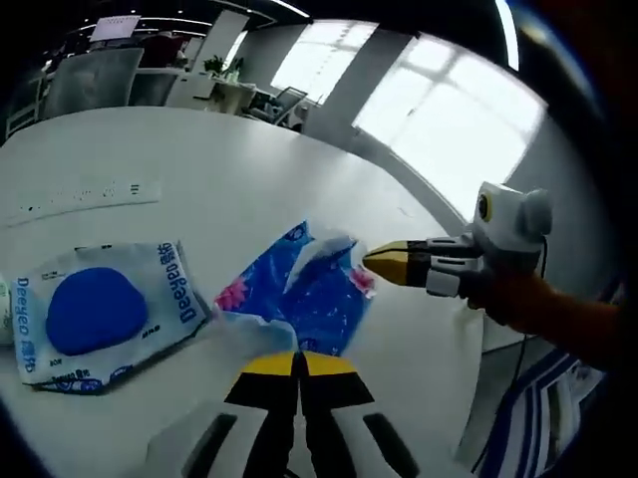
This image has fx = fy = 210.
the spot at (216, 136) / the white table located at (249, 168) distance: 16.4 centimetres
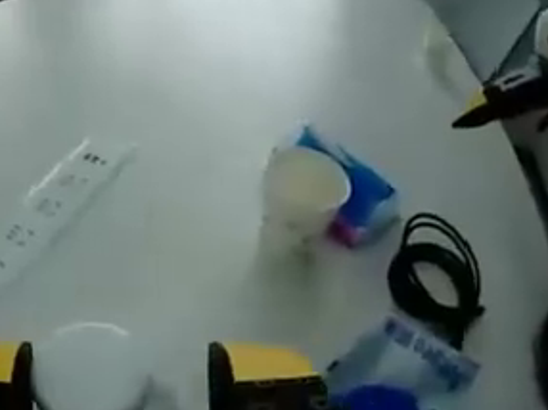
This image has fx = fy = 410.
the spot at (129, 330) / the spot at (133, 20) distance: 66.7 centimetres
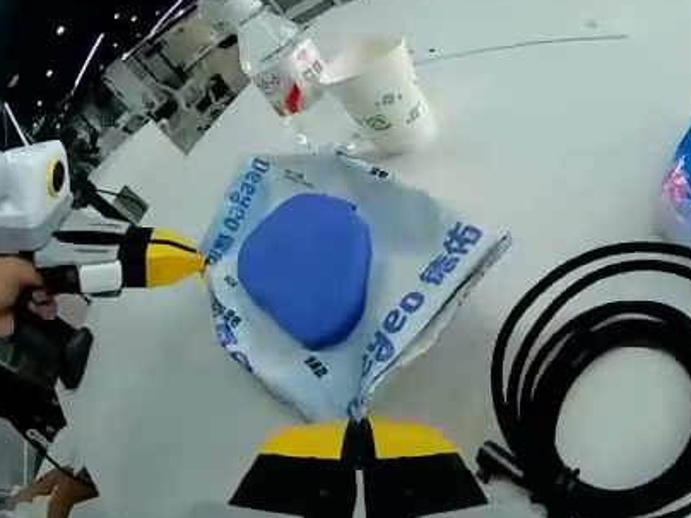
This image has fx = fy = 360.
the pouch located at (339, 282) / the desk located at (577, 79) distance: 26.9 centimetres
